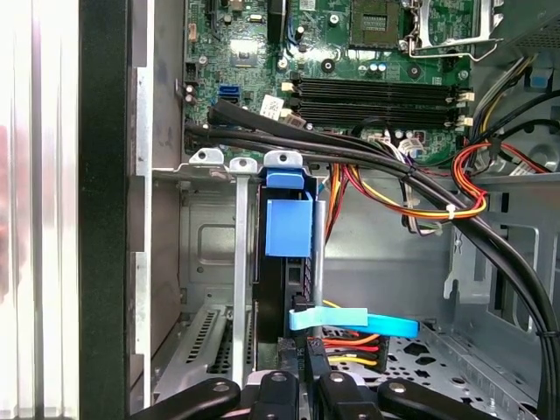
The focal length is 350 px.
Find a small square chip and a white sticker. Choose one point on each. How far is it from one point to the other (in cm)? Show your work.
Small square chip: at (374, 22), depth ≈ 29.2 cm
White sticker: at (271, 108), depth ≈ 23.6 cm
Offset in the image plane ≈ 12.5 cm
Depth offset = 29.2 - 23.6 = 5.6 cm
Straight-line distance = √(offset in the image plane² + depth offset²) = √(12.5² + 5.6²) = 13.7 cm
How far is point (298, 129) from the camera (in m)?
0.23
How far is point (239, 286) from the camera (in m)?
0.16
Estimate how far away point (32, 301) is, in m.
0.31
